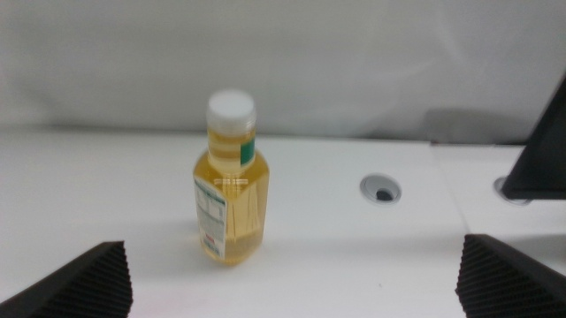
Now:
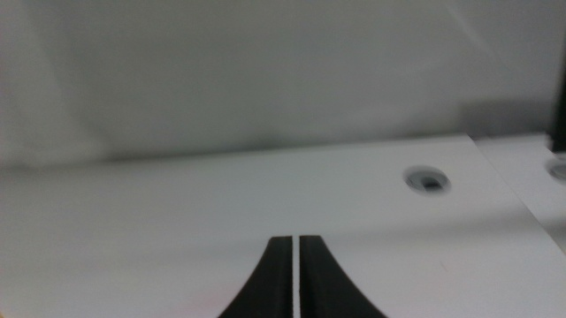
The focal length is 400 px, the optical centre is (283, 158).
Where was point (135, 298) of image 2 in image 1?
hidden
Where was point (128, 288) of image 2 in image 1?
hidden
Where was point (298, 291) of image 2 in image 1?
on the gripper
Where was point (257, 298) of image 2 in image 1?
on the gripper
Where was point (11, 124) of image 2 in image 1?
out of view
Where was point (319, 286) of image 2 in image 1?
on the gripper
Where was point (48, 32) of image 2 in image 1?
out of view
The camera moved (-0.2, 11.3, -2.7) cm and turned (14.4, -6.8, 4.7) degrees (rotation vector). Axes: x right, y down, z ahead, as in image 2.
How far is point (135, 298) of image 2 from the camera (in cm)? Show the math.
In image 1: hidden, so can't triangulate
Depth by eye ≈ 40.0 cm
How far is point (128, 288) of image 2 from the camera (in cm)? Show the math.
In image 1: hidden, so can't triangulate
Depth by eye ≈ 41.1 cm
